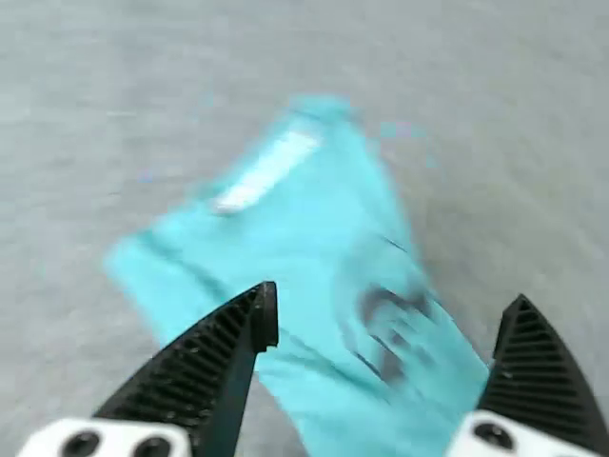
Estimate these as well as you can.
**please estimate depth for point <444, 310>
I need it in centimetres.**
I'd estimate 33.7 centimetres.

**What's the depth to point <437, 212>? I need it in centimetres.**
The depth is 36.0 centimetres.

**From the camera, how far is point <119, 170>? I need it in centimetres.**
Its depth is about 35.2 centimetres.

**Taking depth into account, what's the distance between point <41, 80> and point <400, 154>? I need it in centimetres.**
Around 31.4 centimetres.

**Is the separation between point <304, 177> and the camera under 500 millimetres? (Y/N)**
Y

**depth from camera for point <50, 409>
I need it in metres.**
It's 0.300 metres away.

